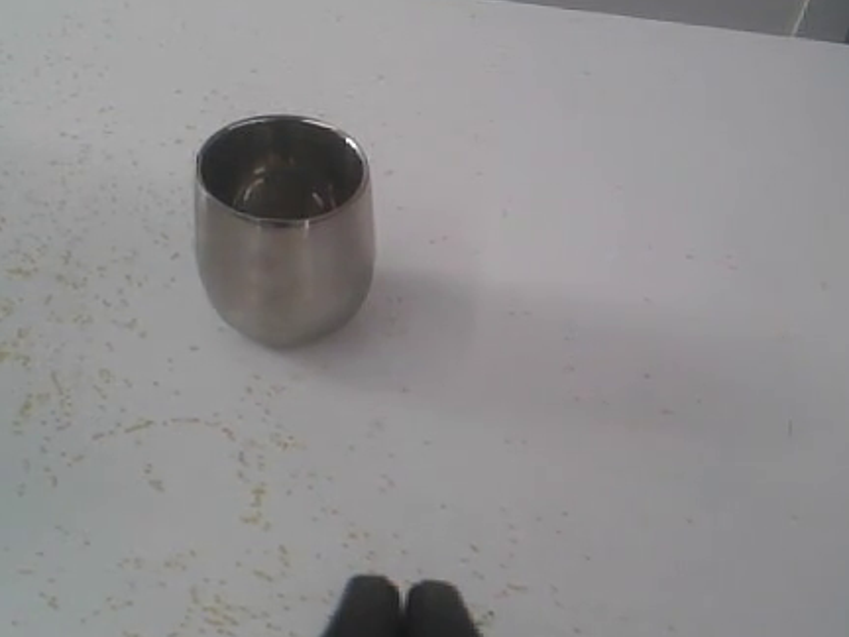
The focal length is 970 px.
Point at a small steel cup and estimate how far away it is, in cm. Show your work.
Position in the image: (262, 236)
Endpoints: (284, 116), (284, 347)
Size in pixels = 347 - 116 = 231 px
Actual size ≈ 9.3 cm
Distance from the camera = focal length * actual size / size in pixels = 970 * 9.3 / 231 = 39.1 cm
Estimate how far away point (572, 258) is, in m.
0.460
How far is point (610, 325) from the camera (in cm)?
43.3
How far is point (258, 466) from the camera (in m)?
0.374
